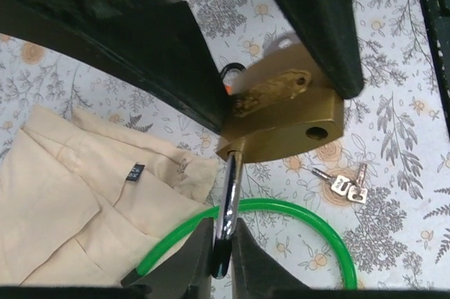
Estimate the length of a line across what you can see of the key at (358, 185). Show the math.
Real size ~ 3.9 cm
Edges: (356, 201), (362, 163)
Size in the image = sqrt((362 - 356)**2 + (201 - 163)**2) = 38 px
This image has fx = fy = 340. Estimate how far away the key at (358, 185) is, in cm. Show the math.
Distance = focal length * real size / size in the image = 340 * 3.9 / 38 = 34.9 cm
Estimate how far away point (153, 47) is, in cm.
11.0
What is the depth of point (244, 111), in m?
0.127
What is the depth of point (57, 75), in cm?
44.0
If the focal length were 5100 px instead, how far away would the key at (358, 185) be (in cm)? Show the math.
Distance = focal length * real size / size in the image = 5100 * 3.9 / 38 = 523.4 cm
